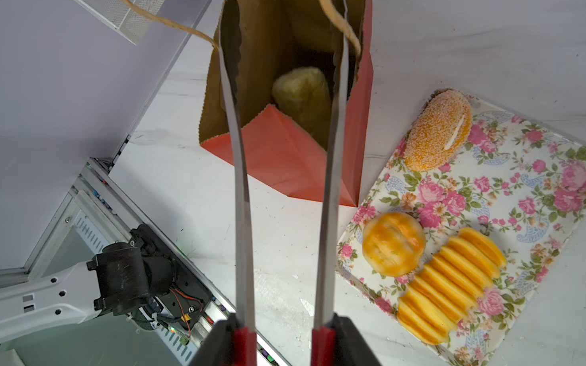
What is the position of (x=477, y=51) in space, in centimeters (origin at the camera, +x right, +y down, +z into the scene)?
(26.9, -17.9, 40.4)

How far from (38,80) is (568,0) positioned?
0.83 m

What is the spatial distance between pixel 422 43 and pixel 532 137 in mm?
196

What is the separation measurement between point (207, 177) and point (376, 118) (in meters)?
0.31

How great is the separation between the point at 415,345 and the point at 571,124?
1.100ft

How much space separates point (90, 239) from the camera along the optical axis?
21.44 inches

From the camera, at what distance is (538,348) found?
1.099 ft

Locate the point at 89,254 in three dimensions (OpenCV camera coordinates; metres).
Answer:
(-0.425, 0.139, 0.539)

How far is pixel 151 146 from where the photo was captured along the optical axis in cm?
54.0

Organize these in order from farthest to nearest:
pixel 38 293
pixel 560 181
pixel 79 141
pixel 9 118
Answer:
pixel 79 141 > pixel 9 118 > pixel 560 181 > pixel 38 293

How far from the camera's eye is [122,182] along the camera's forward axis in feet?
1.79

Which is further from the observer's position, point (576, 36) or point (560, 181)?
point (576, 36)

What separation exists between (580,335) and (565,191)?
15.7 centimetres

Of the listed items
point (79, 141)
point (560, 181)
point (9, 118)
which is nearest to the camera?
point (560, 181)

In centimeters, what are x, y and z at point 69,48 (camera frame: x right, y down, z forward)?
(-40.2, -22.5, 46.0)

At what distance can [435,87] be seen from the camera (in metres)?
0.41

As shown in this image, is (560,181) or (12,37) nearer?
(560,181)

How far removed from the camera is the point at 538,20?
39.0cm

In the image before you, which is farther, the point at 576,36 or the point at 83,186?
the point at 83,186

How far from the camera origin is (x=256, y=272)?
439 mm

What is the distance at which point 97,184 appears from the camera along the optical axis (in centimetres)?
56.4

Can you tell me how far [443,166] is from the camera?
388 mm

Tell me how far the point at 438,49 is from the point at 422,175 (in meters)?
0.18
